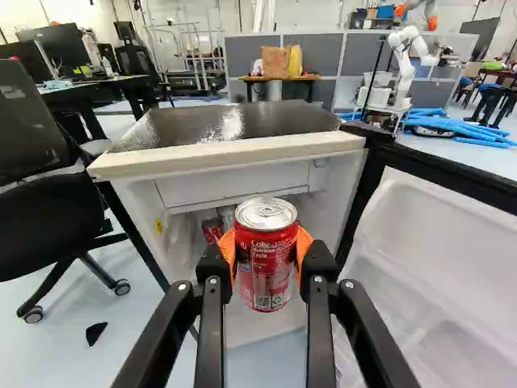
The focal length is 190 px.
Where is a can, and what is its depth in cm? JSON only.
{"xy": [266, 225], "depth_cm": 15.4}
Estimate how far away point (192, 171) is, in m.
0.295
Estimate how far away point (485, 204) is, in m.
0.234
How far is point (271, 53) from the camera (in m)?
2.335
